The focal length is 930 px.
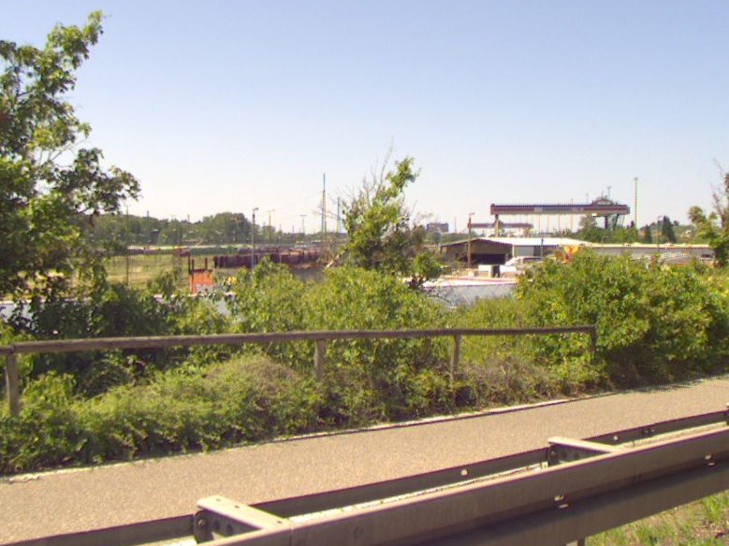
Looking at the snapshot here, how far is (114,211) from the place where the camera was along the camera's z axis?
875 centimetres

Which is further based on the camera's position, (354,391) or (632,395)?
(632,395)

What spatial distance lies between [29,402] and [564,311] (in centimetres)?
836

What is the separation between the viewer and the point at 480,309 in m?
15.4

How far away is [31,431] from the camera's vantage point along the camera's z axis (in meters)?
6.33

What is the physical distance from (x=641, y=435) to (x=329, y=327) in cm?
299

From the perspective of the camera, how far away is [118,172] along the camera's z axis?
29.6 ft

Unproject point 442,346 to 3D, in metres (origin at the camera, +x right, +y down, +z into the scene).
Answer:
(0.86, 0.81, 10.77)

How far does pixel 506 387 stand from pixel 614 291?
322cm

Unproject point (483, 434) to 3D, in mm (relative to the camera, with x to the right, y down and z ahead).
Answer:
(1020, 1364, 8302)

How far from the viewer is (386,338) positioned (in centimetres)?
946

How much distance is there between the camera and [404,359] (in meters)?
9.76

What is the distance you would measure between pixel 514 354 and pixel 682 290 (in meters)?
4.63

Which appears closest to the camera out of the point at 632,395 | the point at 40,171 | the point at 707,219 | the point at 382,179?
the point at 40,171

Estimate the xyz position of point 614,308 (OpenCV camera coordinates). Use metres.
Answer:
(3.23, 0.45, 12.63)

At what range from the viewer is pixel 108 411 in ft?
21.8

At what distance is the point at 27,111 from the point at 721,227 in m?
21.3

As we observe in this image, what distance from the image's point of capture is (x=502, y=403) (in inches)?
402

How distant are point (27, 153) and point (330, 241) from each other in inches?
392

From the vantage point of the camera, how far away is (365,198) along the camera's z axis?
19152 millimetres

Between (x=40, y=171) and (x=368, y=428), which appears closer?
(x=368, y=428)

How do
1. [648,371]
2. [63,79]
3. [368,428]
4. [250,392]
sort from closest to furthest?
[250,392] < [368,428] < [63,79] < [648,371]

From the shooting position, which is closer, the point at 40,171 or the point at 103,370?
the point at 103,370
